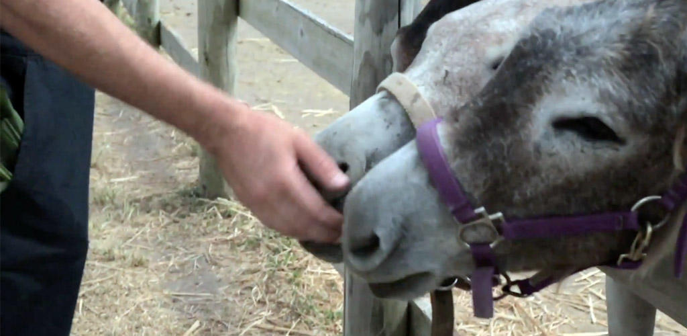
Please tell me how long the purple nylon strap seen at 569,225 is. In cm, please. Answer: around 15.0 cm
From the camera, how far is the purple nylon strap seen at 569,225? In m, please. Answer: around 1.337 m
